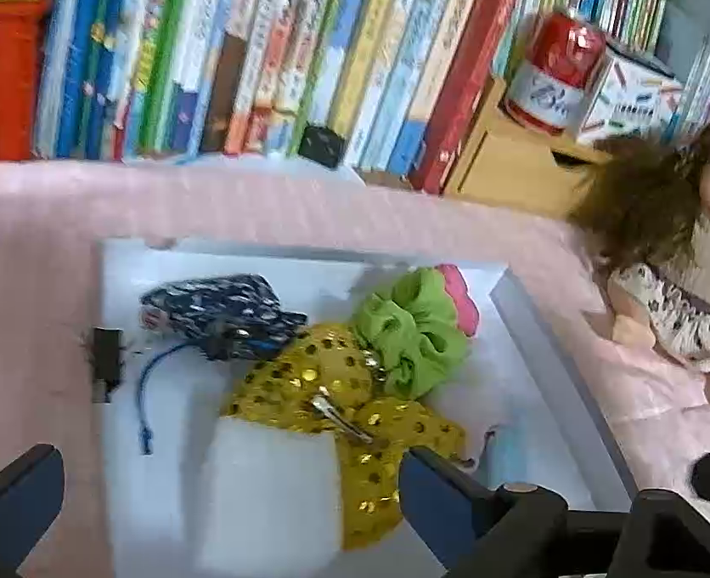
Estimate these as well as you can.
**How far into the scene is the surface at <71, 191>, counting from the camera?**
42.1 centimeters

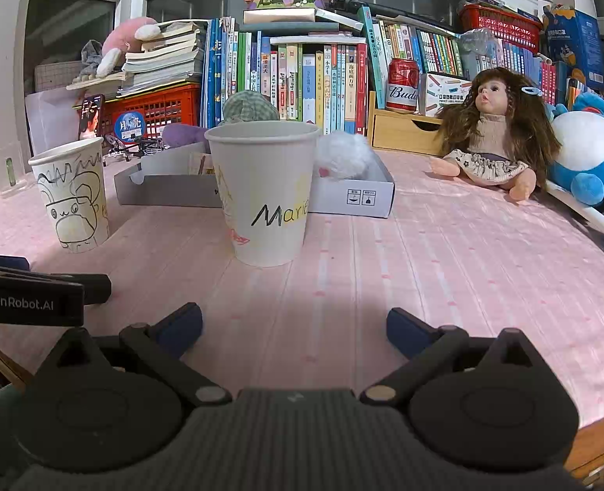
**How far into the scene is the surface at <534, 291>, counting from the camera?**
17.4 centimeters

